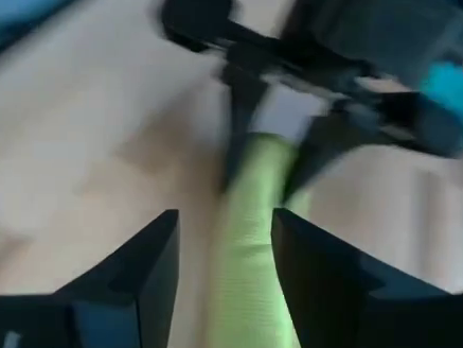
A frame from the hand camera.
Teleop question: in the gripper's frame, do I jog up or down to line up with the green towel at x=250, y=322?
down
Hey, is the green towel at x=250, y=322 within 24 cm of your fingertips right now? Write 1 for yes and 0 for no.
1
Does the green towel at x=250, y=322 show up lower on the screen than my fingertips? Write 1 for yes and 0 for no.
1
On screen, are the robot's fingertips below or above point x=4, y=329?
above
